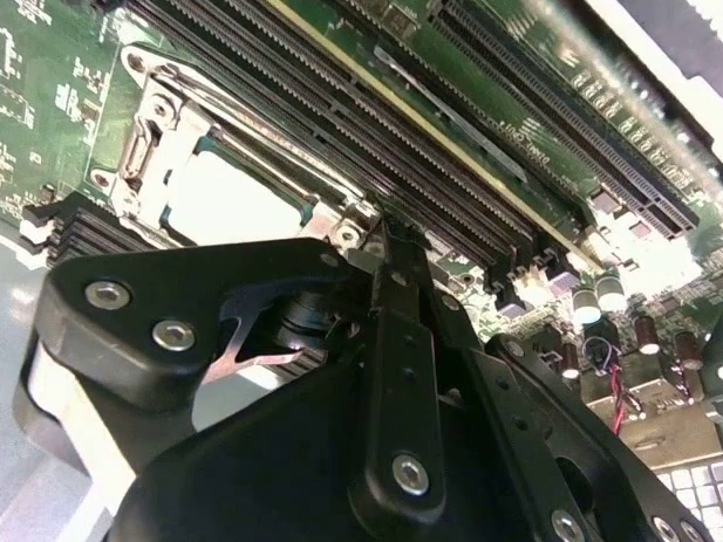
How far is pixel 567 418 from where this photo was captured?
9.8 cm

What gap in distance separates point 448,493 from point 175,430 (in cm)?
4.2

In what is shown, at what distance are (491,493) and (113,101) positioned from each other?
0.154 meters

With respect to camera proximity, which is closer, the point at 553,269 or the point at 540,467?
the point at 540,467

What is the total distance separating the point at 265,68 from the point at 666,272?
0.135 metres

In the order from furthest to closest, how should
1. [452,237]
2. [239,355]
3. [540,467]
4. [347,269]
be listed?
1. [452,237]
2. [347,269]
3. [239,355]
4. [540,467]

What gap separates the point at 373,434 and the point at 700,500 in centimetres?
13.7

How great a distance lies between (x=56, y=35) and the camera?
0.446ft

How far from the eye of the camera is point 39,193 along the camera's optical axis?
7.37 inches

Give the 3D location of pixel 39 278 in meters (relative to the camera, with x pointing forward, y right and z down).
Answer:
(0.204, -0.143, 0.003)

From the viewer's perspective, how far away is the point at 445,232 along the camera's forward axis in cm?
15.2

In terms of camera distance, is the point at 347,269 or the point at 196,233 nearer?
the point at 347,269

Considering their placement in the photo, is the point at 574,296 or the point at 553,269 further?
the point at 574,296

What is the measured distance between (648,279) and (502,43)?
0.306 ft

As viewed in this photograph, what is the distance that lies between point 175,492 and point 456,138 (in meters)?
0.106

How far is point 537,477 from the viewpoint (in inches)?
2.79

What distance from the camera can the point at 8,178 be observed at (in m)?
0.185

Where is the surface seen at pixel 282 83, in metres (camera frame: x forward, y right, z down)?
(0.128, -0.022, -0.052)

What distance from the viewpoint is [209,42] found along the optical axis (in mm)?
124

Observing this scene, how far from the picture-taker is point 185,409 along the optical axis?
7.3 cm

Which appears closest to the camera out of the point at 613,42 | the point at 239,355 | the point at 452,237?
the point at 613,42

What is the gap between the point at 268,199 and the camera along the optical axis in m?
0.151

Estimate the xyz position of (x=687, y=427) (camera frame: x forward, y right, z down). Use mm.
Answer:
(156, 111, 53)
